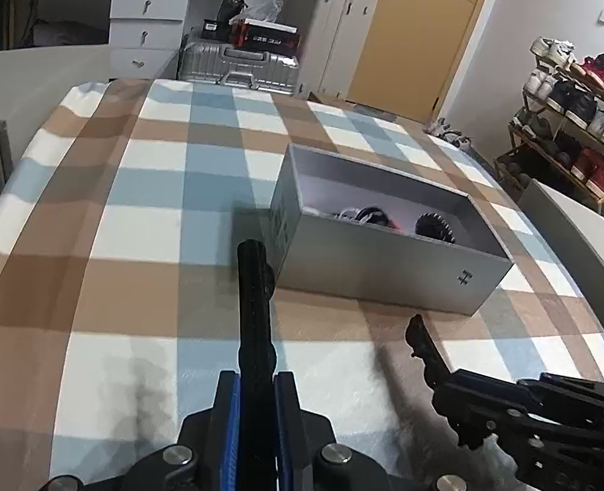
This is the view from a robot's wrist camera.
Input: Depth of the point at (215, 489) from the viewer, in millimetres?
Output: 62
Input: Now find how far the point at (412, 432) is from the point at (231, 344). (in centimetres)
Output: 12.0
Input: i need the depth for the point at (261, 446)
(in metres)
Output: 0.097
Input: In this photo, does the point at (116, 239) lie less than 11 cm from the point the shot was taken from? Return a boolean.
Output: false
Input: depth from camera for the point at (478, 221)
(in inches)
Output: 12.1
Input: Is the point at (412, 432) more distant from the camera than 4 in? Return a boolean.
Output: true
